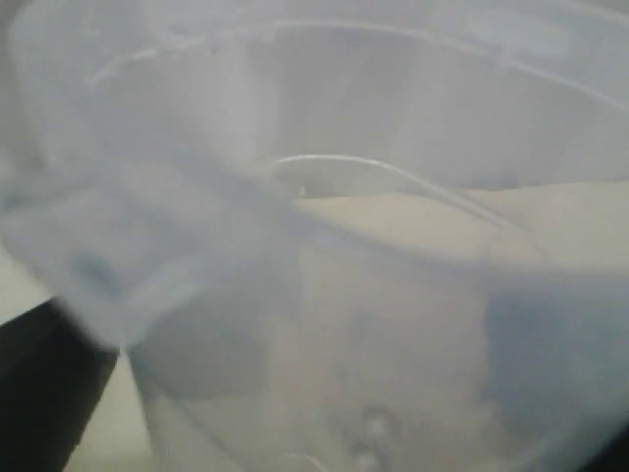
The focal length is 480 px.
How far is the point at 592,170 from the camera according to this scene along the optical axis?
14.59 inches

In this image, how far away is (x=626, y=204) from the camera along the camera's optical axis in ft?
1.178

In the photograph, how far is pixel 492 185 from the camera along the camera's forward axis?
0.364 m

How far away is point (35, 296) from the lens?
23.1 cm

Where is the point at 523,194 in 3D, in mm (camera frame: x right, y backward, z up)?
(154, -355, 14)

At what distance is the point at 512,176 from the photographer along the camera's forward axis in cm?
36.3

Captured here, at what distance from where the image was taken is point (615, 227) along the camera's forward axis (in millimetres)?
333

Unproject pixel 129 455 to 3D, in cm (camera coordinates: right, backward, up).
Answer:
(-6.7, -18.0, -8.9)

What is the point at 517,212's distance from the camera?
0.336 meters

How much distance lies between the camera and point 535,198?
0.353 meters

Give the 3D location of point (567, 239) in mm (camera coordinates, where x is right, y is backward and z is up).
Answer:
(166, -317, -17)

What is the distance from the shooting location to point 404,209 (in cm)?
32.7
